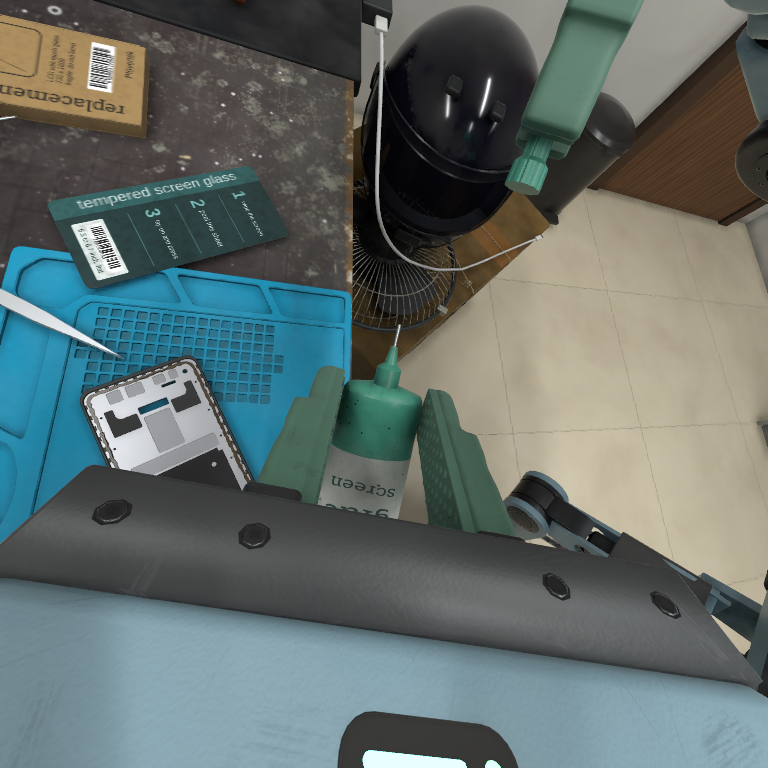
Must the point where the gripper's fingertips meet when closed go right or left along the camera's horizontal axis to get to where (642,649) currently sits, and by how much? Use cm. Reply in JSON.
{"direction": "right", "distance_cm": 4.0}

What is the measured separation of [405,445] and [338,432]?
1.09 inches

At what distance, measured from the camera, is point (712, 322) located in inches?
68.34

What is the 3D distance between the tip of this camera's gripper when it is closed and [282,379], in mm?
145

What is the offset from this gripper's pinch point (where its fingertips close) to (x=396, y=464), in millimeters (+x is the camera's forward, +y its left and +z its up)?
(-5, -6, -27)

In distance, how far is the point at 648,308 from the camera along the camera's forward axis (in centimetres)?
162.3

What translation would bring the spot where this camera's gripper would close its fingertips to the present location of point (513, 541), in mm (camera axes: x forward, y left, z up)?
(-85, -25, -23)

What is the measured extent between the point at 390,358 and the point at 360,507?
0.215 feet

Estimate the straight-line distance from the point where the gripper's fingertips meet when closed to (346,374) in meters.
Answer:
0.141

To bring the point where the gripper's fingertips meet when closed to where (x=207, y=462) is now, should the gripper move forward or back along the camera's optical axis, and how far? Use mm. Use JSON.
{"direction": "forward", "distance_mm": 89}

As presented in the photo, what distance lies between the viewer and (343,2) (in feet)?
1.389

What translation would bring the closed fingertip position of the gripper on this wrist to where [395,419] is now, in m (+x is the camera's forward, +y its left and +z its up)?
(-0.012, -0.005, -0.008)

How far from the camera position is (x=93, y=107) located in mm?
276

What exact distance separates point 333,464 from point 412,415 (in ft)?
0.127

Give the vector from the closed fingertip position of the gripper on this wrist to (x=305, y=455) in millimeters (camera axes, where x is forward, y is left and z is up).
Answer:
(-60, 19, -12)

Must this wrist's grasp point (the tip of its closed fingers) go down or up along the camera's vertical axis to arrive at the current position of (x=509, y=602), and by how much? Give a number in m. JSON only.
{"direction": "down", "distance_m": 0.028}

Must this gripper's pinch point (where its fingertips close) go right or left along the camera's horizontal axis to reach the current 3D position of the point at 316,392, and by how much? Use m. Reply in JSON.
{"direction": "left", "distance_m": 0.022}

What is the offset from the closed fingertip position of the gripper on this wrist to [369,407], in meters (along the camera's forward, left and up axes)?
(-0.013, 0.005, -0.003)

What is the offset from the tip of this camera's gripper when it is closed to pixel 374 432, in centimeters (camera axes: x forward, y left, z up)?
(-1.2, 0.3, -1.3)

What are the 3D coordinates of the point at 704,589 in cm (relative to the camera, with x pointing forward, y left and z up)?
(53.8, -47.8, -30.7)
